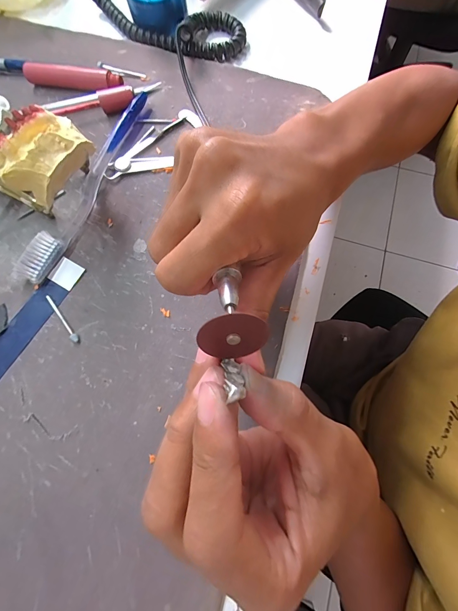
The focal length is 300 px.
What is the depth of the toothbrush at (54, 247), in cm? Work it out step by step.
Opposite edges: (147, 98), (18, 278)
Actual span across the line of sight ≈ 18.0 cm
Span in the image = √((147 − 18)² + (278 − 98)²) = 221 px
Distance from the camera = focal length × actual span ÷ span in the image = 300 × 18.0 ÷ 221 = 24.4 cm
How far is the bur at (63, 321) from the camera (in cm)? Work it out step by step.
Opposite edges: (45, 296), (79, 344)
Actual span across the line of sight ≈ 4.2 cm
Span in the image = √((79 − 45)² + (344 − 296)²) = 59 px
Distance from the camera = focal length × actual span ÷ span in the image = 300 × 4.2 ÷ 59 = 21.4 cm
